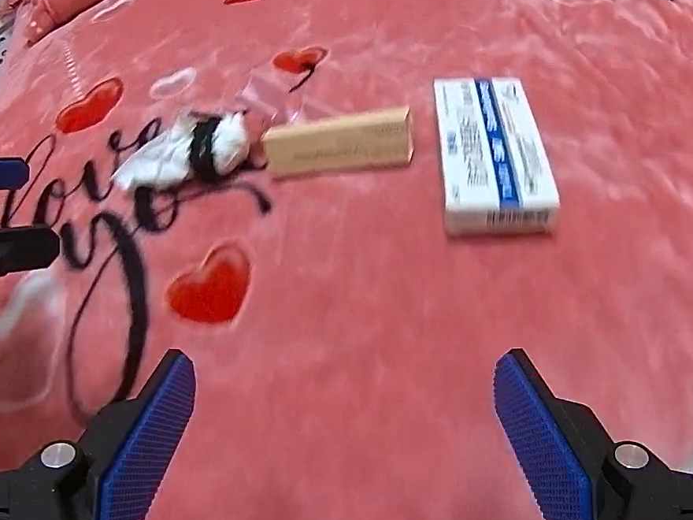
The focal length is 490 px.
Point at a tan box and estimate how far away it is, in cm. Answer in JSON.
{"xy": [372, 137], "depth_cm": 27.9}
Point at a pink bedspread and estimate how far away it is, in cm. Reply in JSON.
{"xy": [342, 518], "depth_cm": 17.9}
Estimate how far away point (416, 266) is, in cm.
24.1
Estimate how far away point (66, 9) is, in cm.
70.9
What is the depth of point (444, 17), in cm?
39.5
